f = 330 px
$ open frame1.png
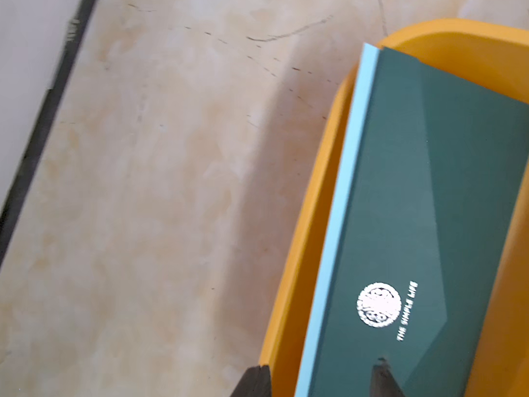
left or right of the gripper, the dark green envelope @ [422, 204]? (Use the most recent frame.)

Right

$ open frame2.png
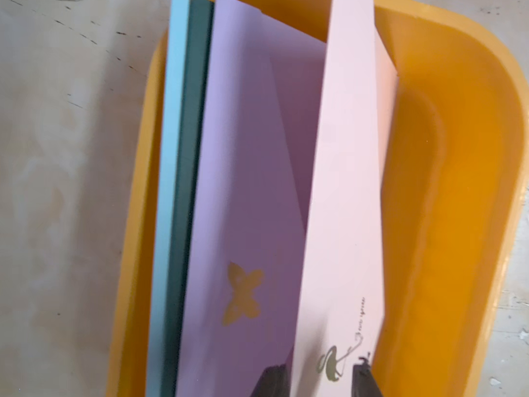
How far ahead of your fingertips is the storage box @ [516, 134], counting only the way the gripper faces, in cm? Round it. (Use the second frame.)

8 cm

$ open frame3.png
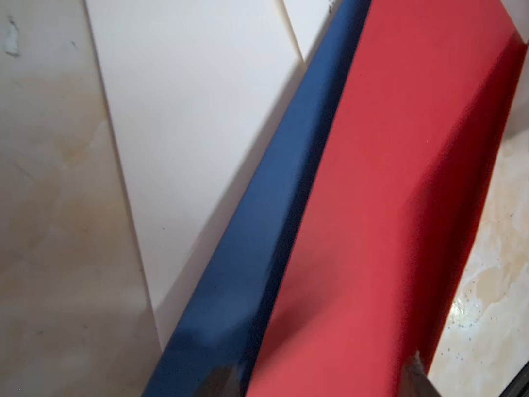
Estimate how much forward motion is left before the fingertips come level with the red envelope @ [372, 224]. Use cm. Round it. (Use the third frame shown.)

6 cm

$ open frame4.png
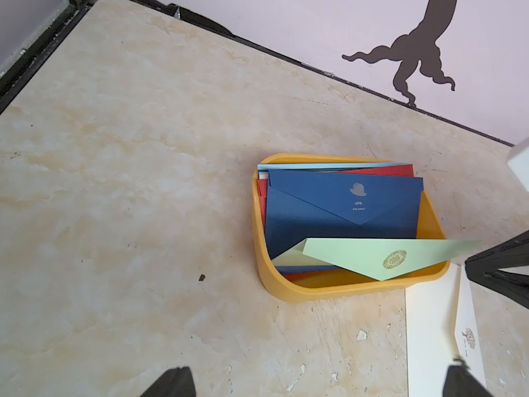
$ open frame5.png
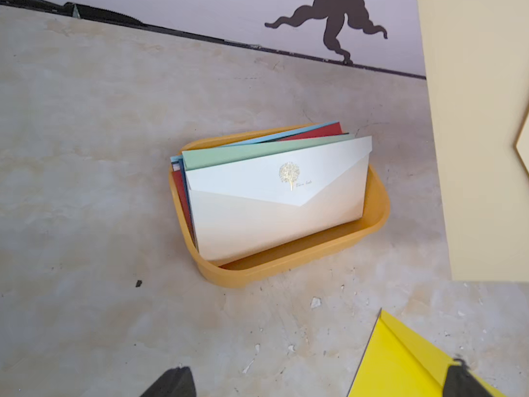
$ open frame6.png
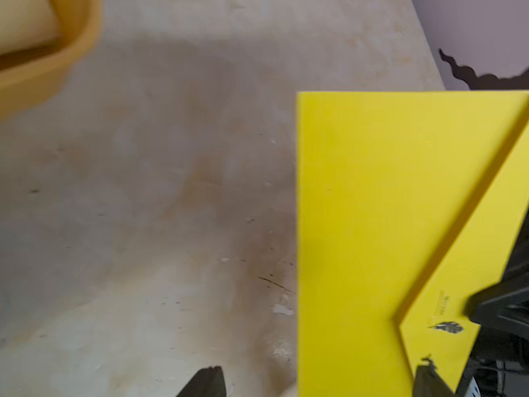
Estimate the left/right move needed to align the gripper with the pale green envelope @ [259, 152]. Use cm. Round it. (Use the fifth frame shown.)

Left by 6 cm

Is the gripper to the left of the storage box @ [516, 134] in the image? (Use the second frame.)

Yes

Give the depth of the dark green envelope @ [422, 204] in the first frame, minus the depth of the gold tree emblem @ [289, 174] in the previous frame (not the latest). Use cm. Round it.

-20 cm

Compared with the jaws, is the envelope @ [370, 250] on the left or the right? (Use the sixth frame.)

Right

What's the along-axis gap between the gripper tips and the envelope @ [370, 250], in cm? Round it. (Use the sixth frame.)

6 cm

